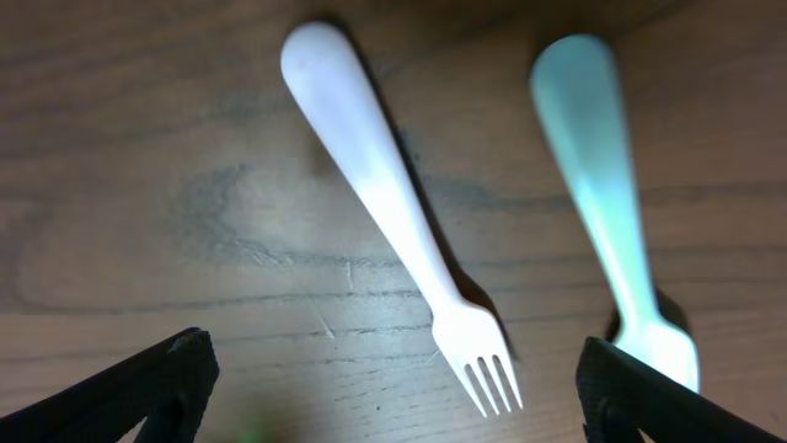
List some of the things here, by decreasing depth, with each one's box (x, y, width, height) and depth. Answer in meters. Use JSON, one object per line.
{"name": "white plastic fork", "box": [531, 34, 169, 359], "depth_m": 0.119}
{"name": "white plastic fork", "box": [282, 22, 241, 395], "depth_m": 0.115}

